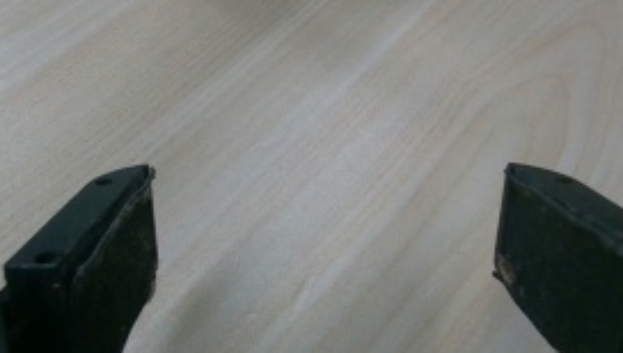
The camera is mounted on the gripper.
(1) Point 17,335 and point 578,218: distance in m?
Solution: 0.081
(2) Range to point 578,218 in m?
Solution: 0.078
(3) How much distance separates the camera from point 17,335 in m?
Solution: 0.061
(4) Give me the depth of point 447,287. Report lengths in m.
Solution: 0.126
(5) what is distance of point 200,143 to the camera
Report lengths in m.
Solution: 0.144
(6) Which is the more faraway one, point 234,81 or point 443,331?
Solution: point 234,81
